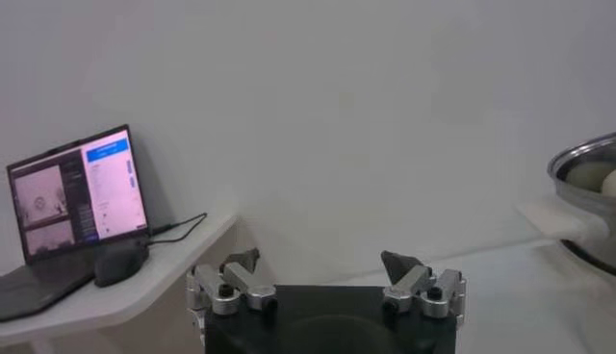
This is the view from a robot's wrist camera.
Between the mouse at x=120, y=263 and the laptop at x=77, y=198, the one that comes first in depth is the mouse.
